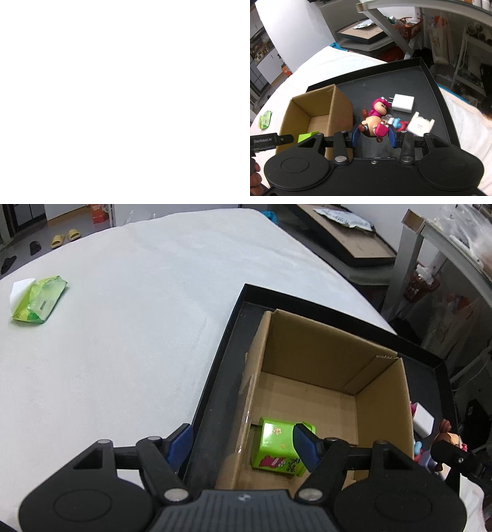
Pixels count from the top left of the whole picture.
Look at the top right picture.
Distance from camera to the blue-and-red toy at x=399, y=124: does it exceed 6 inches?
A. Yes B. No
A
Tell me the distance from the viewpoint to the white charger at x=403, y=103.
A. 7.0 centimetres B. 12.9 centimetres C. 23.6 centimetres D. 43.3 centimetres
C
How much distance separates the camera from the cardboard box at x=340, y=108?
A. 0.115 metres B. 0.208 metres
B
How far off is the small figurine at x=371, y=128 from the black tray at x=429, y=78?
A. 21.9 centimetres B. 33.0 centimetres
A
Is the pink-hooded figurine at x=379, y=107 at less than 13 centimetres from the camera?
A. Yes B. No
B
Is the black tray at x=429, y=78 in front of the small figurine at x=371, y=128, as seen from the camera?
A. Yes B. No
B
